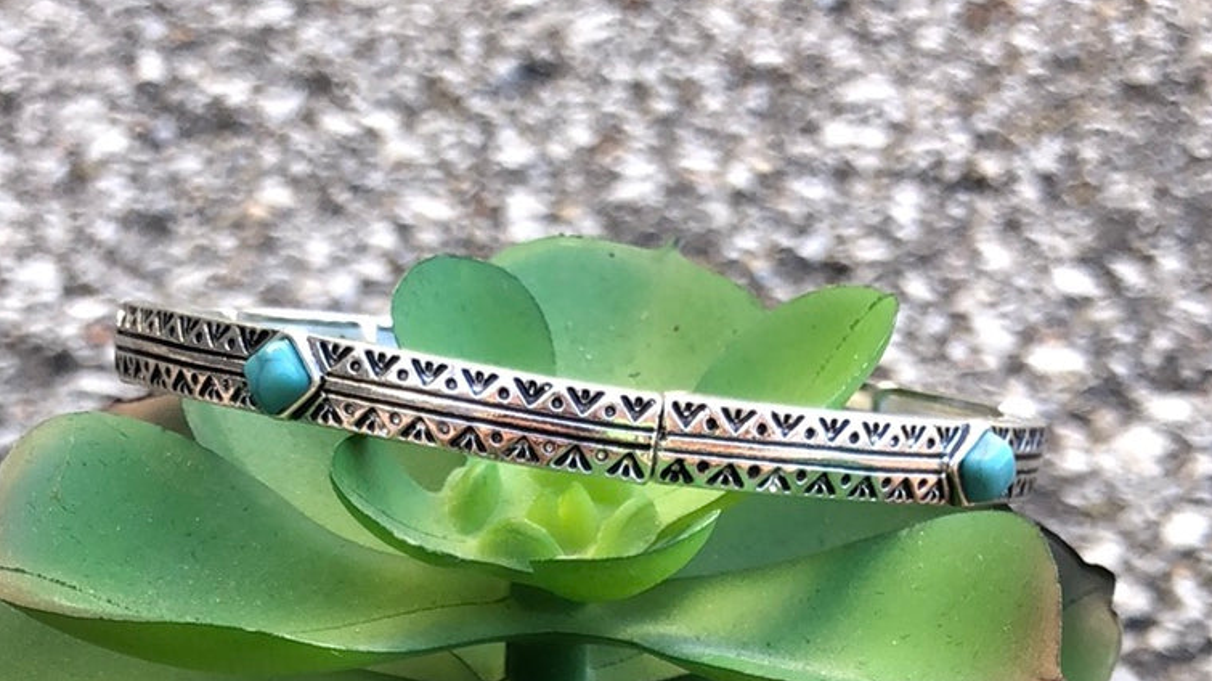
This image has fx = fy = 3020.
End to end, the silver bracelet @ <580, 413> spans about 7 cm.
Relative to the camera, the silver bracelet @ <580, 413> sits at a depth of 22 cm.
